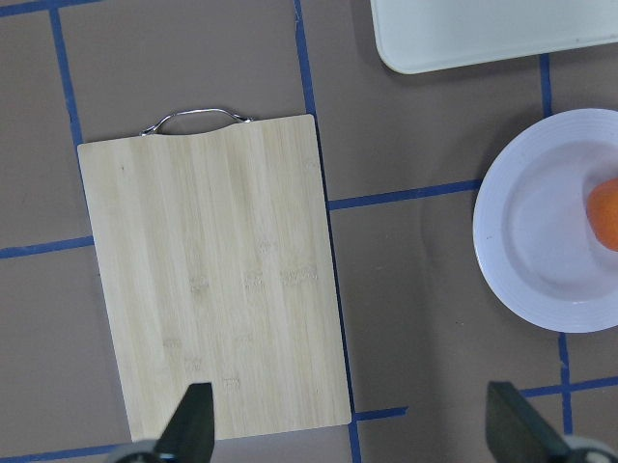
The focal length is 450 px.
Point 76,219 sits 0.47m from the camera.
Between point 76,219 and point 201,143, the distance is 0.16m.
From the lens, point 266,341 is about 0.48m away.
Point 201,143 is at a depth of 0.46m.
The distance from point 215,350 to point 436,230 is 0.27m.
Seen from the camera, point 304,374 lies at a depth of 0.49m.
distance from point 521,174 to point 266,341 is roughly 0.31m
